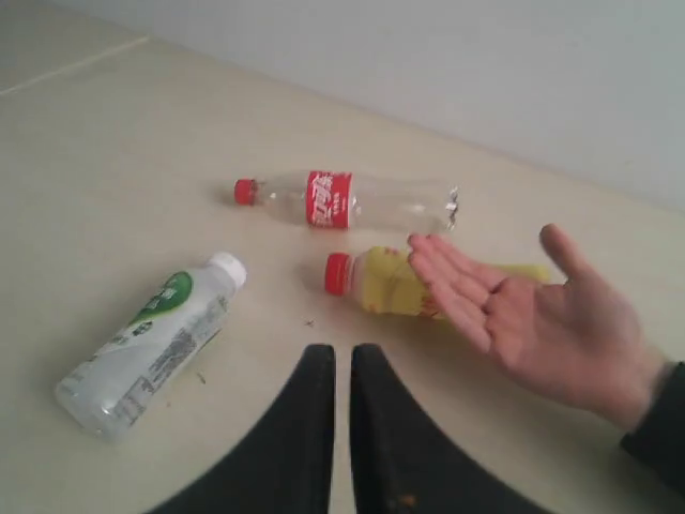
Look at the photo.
> Which has the larger distance to the camera, the red cap seen at x=337, y=274 or the surface at x=304, y=210?
The surface at x=304, y=210 is farther.
> Point to a green label, then give the depth in inches.
x=171, y=291, 17.3 inches
> distance from camera to the surface at x=493, y=395, in inches?
The depth is 17.3 inches.
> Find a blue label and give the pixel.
I can't answer that: there isn't a blue label in the photo.
> I want to know how far the surface at x=439, y=210 is from the camera. Measure in inches.
Approximately 22.8 inches.
